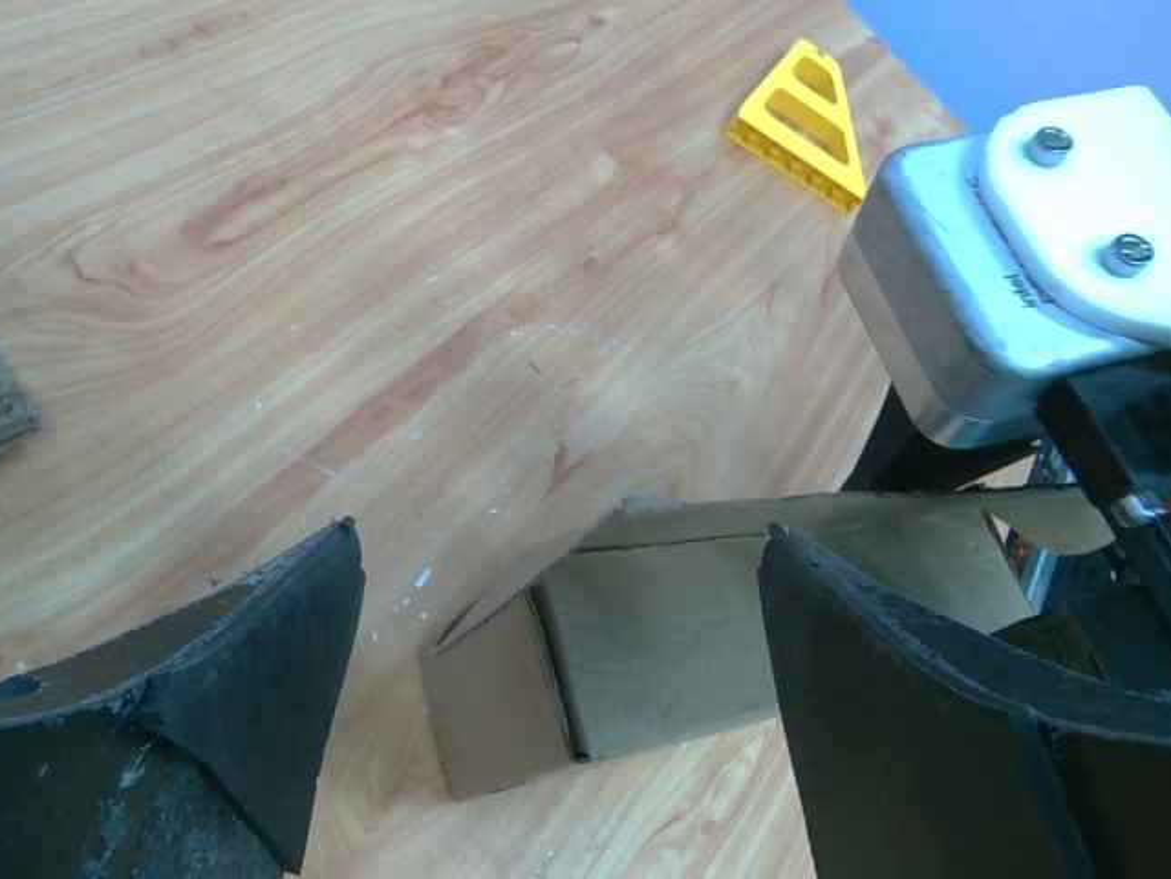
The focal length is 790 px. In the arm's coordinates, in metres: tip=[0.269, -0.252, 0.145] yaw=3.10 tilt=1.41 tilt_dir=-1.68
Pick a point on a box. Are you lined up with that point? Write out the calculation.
Box: pixel (601, 660)
Going straight down, the gripper lands at: (398, 683)
Offset right in the image ≈ 0.028 m
Offset up in the image ≈ -0.010 m, after correcting for the viewing angle (in raw pixels, the point is above the landing spot)
Image right, in the arm's axes = (cos(yaw), sin(yaw)) = (cos(3.10), sin(3.10)) = (-0.999, 0.042)
Image up, in the arm's axes = (-sin(yaw), cos(yaw)) = (-0.042, -0.999)
Move = offset right * image right + offset up * image up = 0.028 * (-0.999, 0.042) + (-0.010) * (-0.042, -0.999) = (-0.028, 0.011) m
New position = tip + move = (0.269, -0.252) + (-0.028, 0.011) = (0.241, -0.241) m
Length of the move = sqrt((-0.028)^2 + 0.011^2) = 0.030 m
Lined up (within 0.02 m)? 0.030 >= 0.02, so no
